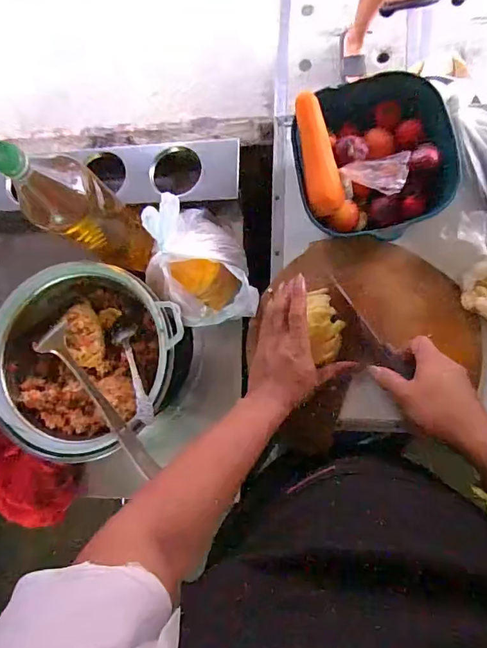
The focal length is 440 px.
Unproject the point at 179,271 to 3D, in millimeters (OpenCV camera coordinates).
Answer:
(-93, -77, 645)

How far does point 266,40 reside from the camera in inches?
82.44

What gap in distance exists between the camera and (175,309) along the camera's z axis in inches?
23.95

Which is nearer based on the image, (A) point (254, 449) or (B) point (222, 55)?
(A) point (254, 449)

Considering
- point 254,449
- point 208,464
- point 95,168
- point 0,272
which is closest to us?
point 208,464

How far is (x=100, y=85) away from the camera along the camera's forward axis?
216.1 centimetres

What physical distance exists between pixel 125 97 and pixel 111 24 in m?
0.32

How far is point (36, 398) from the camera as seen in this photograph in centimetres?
66.0

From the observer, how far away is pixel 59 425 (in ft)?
2.12

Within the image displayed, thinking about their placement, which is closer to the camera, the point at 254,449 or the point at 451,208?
the point at 254,449

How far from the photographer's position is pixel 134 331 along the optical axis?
66.1 centimetres

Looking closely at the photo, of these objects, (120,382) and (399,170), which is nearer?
(399,170)

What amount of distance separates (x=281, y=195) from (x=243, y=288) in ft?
0.58

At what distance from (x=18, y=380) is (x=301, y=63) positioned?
1969mm

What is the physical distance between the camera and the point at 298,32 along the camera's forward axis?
2.04 meters

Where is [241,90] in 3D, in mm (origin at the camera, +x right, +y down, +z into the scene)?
(-9, -1103, 2119)

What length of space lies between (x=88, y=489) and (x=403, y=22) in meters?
2.18

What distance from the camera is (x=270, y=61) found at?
6.862 ft

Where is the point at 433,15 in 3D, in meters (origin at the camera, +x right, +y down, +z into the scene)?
(0.859, -1.388, 2.008)

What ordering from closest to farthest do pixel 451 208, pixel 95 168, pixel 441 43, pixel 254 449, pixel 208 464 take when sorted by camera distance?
1. pixel 208 464
2. pixel 254 449
3. pixel 451 208
4. pixel 95 168
5. pixel 441 43

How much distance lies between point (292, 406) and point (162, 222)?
0.963 ft

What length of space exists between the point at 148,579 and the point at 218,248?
0.46 metres

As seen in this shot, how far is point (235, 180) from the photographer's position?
27.19 inches
